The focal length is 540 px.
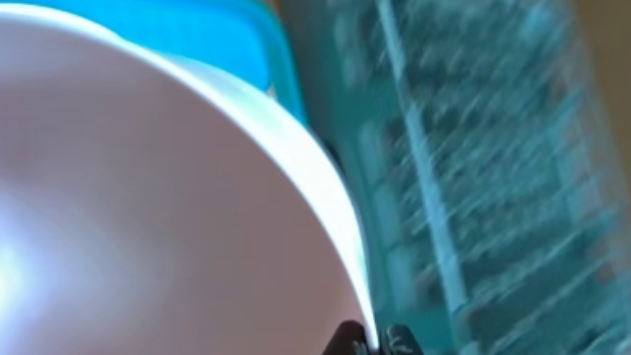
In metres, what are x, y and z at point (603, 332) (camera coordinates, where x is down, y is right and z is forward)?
(0.199, 0.369, 0.651)

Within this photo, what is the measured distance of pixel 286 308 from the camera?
123mm

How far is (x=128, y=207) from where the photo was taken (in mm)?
134

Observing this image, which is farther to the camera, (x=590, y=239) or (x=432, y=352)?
(x=590, y=239)

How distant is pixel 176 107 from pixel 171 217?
0.089 ft

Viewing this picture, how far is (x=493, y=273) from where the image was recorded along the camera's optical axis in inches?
23.24

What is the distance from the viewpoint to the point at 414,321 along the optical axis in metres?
0.430

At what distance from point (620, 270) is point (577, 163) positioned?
6.24 inches

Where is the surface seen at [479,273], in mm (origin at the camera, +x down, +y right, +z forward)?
(105, 180, 573)

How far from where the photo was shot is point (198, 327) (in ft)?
0.440

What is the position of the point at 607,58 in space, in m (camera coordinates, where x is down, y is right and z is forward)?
(-0.222, 0.542, 0.931)

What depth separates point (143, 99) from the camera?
122mm

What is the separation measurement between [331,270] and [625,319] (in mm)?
707

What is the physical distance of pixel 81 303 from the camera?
142 millimetres

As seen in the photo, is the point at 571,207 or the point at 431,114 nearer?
the point at 431,114

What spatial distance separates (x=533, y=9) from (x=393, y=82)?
0.390 m

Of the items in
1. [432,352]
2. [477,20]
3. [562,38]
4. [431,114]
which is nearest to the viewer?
[432,352]

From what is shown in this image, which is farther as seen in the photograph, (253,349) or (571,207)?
(571,207)

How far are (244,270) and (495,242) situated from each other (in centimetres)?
52.9

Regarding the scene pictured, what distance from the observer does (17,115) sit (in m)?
0.126

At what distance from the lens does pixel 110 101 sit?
0.403 feet

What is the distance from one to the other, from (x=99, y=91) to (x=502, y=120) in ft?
1.975

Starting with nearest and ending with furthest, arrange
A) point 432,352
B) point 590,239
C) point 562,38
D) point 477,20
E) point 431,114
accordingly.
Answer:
point 432,352 < point 431,114 < point 477,20 < point 590,239 < point 562,38
